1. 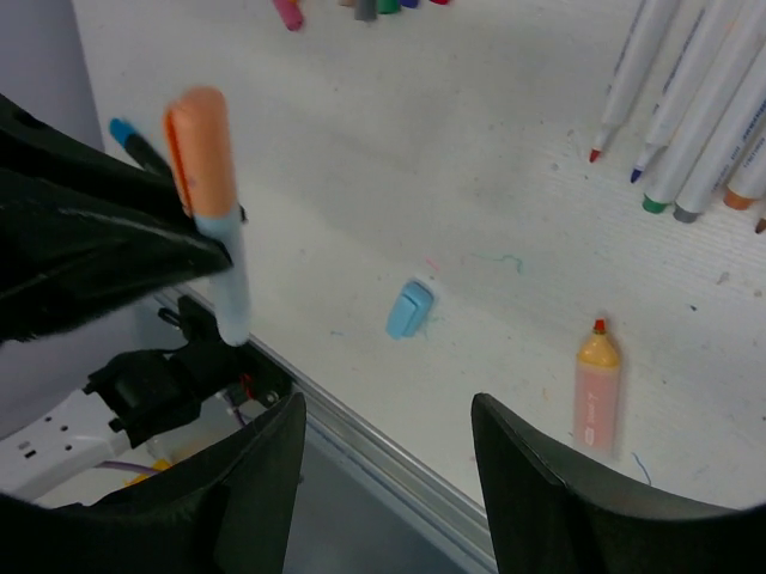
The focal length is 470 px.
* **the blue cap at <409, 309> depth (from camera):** 33.6 cm
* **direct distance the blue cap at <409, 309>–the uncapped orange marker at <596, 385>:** 13.1 cm
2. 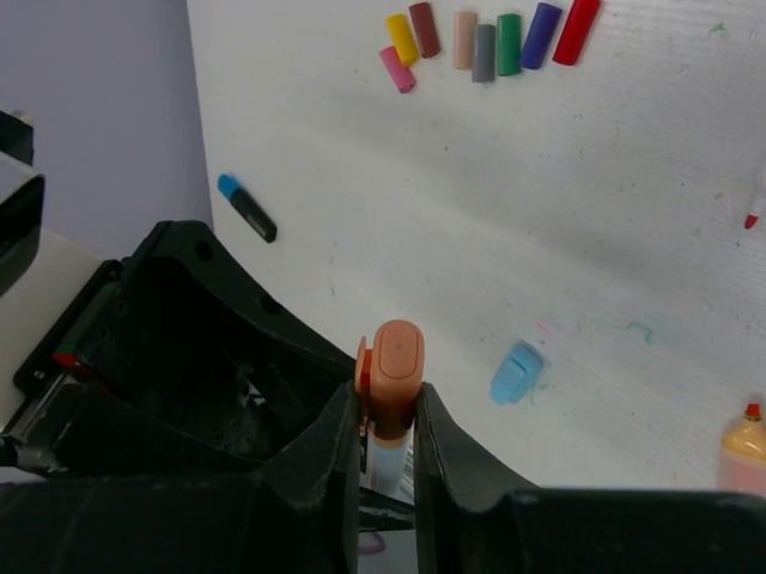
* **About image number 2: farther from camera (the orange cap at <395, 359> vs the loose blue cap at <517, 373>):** the loose blue cap
